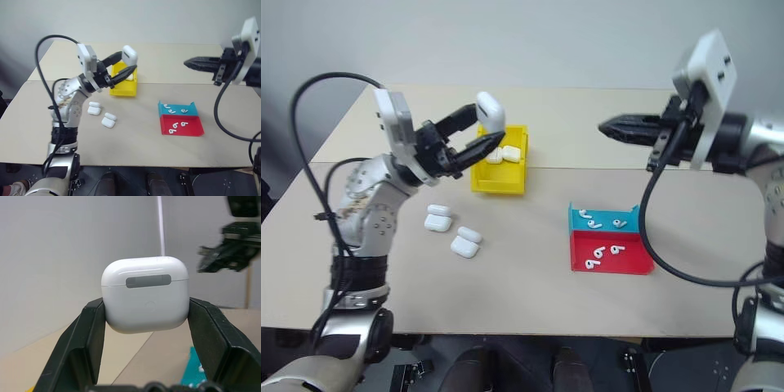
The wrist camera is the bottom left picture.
From where this photo was taken, how far away is the small glossy white rounded case at (145, 293)? I need it in inches. Leave out the unit. 3.5
Could you estimate how far the point at (229, 364) is from the camera? I need it in inches. Leave out the unit. 2.4
How far back from the lens is the point at (177, 266)? I need it in inches. Leave out the unit. 3.4
